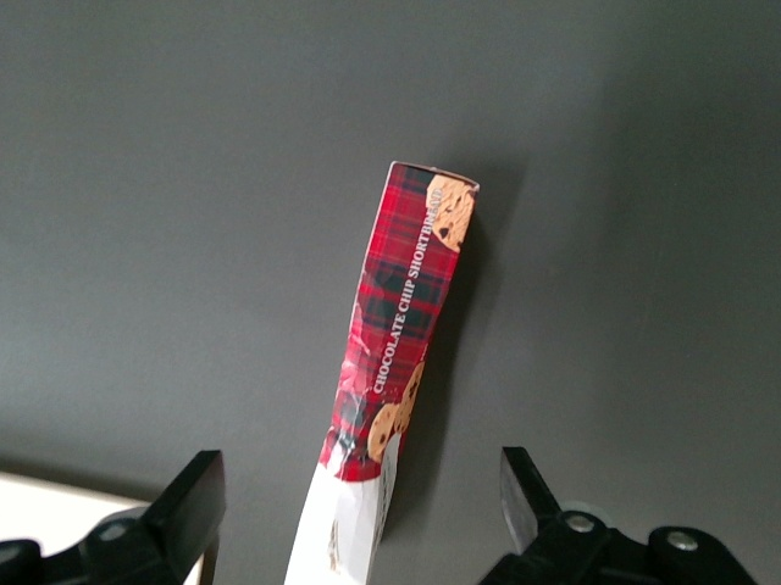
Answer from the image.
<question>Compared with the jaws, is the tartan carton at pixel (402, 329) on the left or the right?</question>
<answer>right</answer>
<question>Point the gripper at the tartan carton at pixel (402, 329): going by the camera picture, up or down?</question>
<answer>up</answer>
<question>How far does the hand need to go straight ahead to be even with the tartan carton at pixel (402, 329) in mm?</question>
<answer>49</answer>
